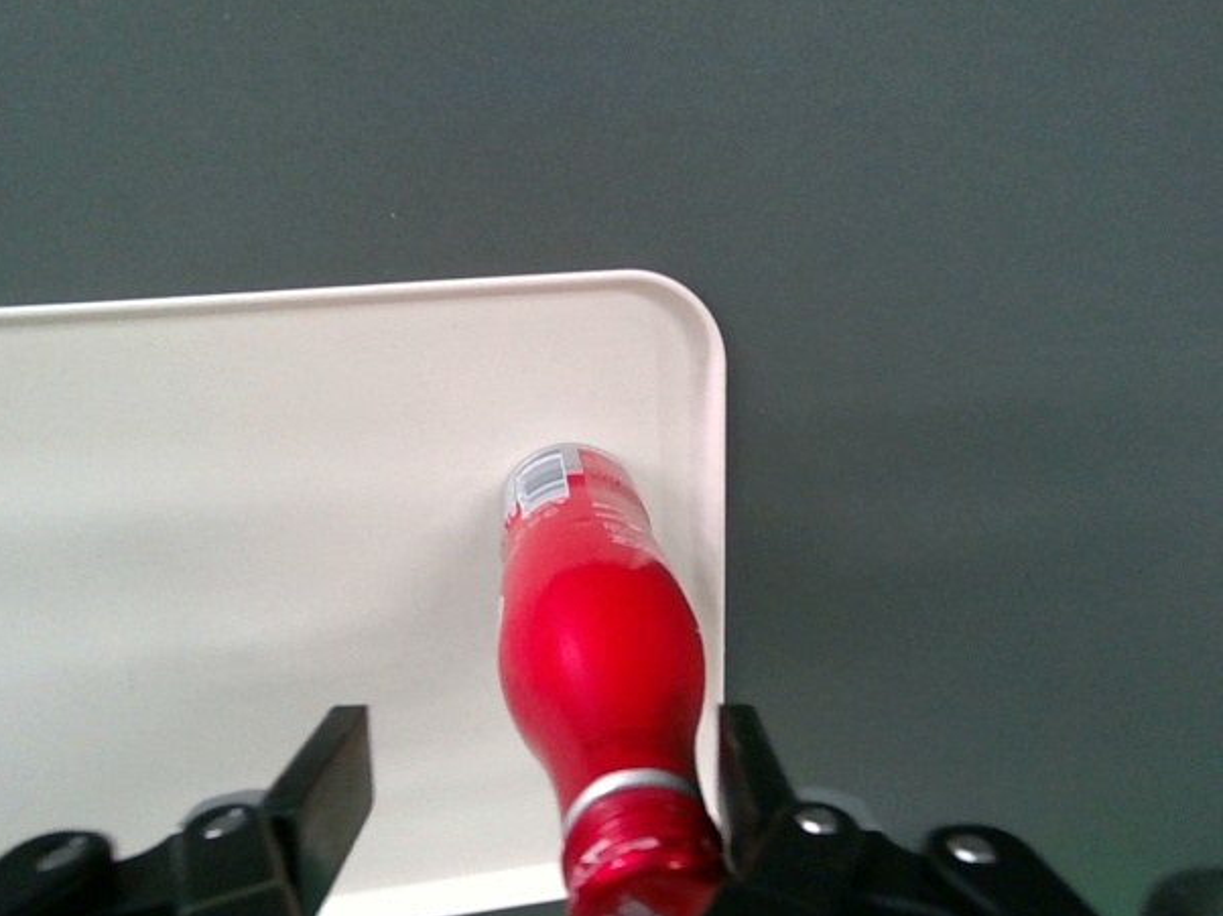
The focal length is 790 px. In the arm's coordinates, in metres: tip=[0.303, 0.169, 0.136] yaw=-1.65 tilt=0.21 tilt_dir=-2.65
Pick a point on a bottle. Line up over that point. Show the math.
Bottle: pixel (598, 659)
Spot straight below the gripper: (531, 714)
Offset right in the picture ≈ 0.014 m
Offset up in the picture ≈ 0.010 m
Picture right, in the arm's axes = (cos(yaw), sin(yaw)) = (cos(-1.65), sin(-1.65)) = (-0.079, -0.997)
Picture up, in the arm's axes = (-sin(yaw), cos(yaw)) = (0.997, -0.079)
Move = offset right × picture right + offset up × picture up = 0.014 × (-0.079, -0.997) + 0.010 × (0.997, -0.079) = (0.009, -0.015) m
New position = tip + move = (0.303, 0.169) + (0.009, -0.015) = (0.312, 0.154) m
Distance to move = √(0.009² + (-0.015)²) = 0.017 m
Lined up before moving (within 0.02 m)? 0.017 < 0.02, so yes
